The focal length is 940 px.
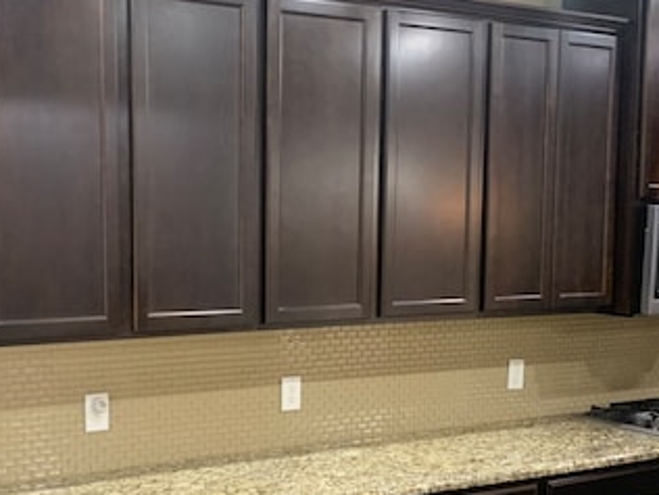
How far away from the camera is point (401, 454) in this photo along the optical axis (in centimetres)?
338

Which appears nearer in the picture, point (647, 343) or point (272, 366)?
point (272, 366)

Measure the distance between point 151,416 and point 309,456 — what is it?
23.3 inches

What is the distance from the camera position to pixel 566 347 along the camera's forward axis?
415cm

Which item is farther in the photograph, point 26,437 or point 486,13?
point 486,13

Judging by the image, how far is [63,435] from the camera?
115 inches

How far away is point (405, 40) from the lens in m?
3.26

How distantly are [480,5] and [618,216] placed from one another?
3.32 feet

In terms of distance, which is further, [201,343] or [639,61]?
[639,61]

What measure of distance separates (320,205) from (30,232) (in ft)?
3.16

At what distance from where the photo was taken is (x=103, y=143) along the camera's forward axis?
2650mm

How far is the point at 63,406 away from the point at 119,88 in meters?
1.01

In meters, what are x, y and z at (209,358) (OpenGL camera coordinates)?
(-0.42, -0.38, -3.21)

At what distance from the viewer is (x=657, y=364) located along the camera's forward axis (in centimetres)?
450

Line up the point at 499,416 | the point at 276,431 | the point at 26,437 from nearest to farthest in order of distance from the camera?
the point at 26,437, the point at 276,431, the point at 499,416

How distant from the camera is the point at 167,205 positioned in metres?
2.77

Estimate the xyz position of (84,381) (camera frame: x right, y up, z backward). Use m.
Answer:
(-0.79, -0.43, -2.95)

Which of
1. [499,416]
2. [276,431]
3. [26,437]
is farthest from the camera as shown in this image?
[499,416]

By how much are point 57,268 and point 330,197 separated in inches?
37.3

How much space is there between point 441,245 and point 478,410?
886 millimetres

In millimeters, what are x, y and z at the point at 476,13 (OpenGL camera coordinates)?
(504, 808, -3415)

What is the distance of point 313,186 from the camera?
3061 mm

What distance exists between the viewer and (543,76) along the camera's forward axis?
3.59m
